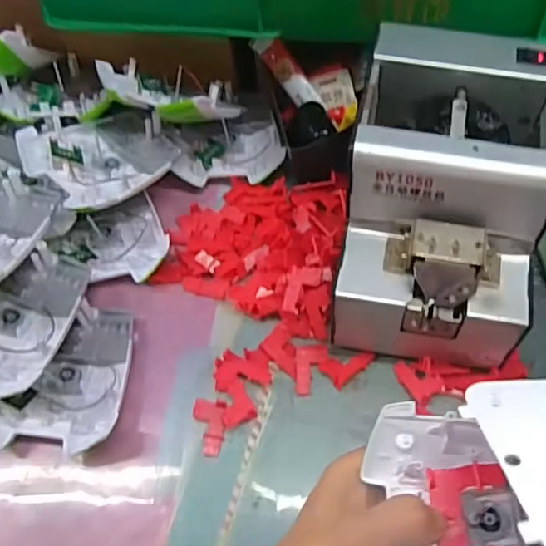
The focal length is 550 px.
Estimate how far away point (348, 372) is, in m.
0.401
